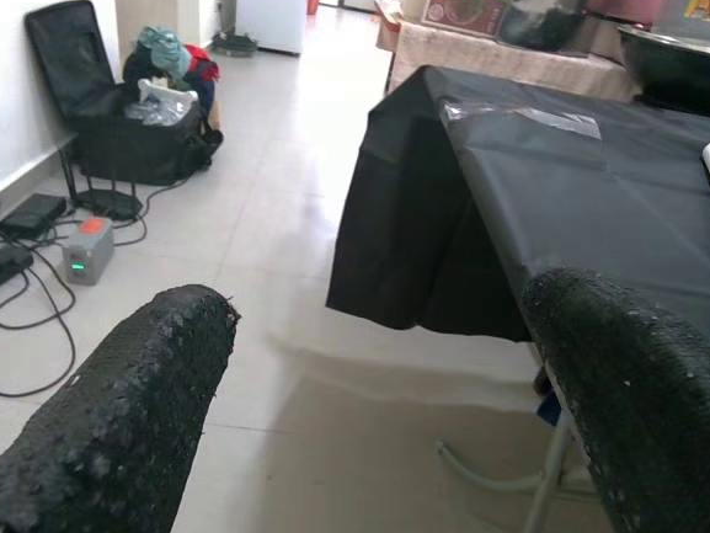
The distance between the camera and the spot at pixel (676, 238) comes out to 36.7 cm.
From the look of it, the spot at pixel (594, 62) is 121.5 cm from the camera.
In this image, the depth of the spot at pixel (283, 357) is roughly 111.2 cm.
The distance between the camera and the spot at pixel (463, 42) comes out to 116.6 cm.
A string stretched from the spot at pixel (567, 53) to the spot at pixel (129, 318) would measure 138.7 cm.
